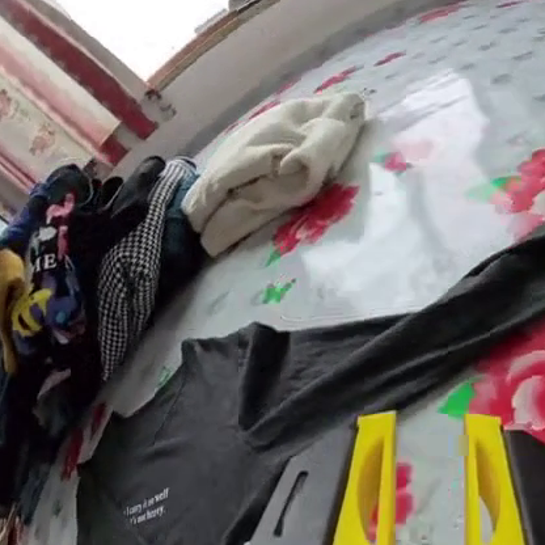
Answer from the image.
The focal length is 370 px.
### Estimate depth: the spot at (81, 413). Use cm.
92.3

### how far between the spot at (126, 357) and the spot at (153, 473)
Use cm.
42.5

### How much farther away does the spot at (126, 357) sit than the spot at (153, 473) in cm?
38.2

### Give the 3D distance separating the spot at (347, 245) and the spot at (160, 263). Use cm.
39.7

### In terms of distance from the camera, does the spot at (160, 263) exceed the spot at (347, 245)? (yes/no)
Yes

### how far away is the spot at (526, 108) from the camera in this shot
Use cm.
47.5

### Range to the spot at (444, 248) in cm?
37.2

